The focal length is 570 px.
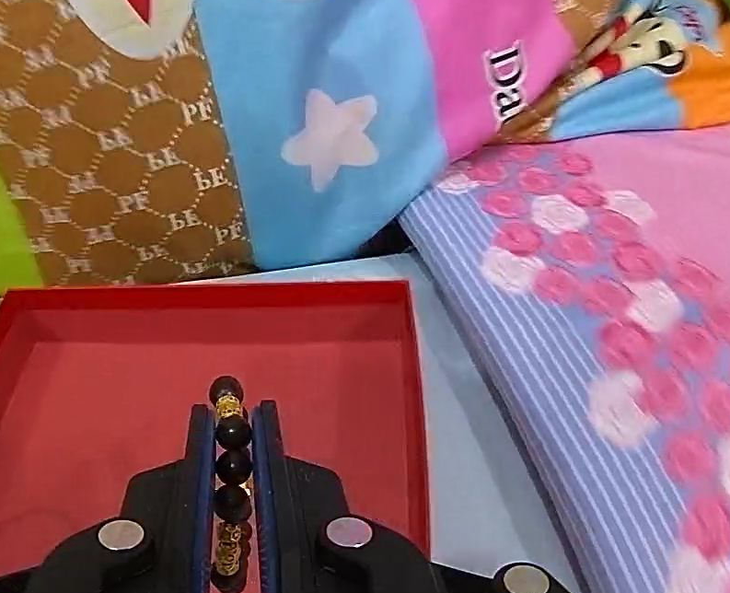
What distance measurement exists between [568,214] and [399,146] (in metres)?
0.117

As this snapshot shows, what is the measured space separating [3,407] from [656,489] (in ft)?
1.148

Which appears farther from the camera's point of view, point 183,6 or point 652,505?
point 183,6

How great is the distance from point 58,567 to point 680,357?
29.2cm

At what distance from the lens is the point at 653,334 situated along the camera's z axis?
0.278 metres

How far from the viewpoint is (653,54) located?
418mm

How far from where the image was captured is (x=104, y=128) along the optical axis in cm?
27.8

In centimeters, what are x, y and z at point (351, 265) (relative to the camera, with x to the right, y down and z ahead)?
(-0.9, -2.1, 38.3)

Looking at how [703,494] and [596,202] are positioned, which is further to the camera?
[596,202]

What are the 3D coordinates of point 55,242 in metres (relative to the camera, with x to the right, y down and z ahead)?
(-0.190, -0.034, 0.315)

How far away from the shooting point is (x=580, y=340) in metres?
0.279

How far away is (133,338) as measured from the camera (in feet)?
1.056

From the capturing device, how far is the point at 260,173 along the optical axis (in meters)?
0.317

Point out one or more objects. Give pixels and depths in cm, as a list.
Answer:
- red box (67, 392): 30.0 cm

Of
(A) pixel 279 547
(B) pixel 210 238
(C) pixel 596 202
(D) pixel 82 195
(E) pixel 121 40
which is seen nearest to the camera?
(A) pixel 279 547

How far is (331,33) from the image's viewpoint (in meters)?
0.296

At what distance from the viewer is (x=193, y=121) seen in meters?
0.293

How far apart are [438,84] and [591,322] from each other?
0.168 m
